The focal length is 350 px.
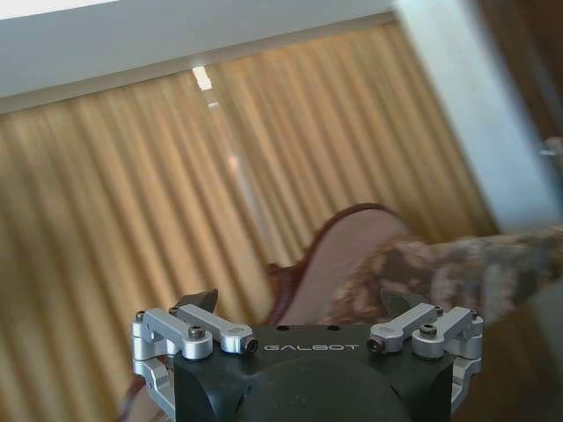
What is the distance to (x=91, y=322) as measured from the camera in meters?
1.528

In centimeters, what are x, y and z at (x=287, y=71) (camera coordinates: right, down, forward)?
(2.3, -81.6, 195.6)

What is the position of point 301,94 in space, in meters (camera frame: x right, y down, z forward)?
(0.103, -0.685, 1.954)

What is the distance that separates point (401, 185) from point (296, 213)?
0.658 m

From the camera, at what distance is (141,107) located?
1.752 meters

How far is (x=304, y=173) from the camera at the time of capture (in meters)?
1.877

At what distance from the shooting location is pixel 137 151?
1.717m

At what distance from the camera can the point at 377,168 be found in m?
1.983

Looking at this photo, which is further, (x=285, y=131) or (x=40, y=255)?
(x=285, y=131)

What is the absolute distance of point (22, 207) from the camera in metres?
1.526

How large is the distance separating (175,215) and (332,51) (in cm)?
131.7

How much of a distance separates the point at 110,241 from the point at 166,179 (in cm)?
39.2

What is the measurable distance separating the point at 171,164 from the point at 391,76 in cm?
140.6

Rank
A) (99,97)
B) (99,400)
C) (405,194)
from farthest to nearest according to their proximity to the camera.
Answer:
(405,194), (99,97), (99,400)

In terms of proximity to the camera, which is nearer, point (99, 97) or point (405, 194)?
point (99, 97)

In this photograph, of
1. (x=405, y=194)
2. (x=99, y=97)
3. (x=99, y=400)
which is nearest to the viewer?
(x=99, y=400)

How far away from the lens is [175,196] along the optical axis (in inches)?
67.60

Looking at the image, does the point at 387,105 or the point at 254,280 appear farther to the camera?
the point at 387,105

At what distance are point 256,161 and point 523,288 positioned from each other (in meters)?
1.263

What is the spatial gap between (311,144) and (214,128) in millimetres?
533

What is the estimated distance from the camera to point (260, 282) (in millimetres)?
1711

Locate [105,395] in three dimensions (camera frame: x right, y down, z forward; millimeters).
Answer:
(-775, 783, 1492)

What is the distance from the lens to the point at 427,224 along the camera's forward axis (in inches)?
78.28
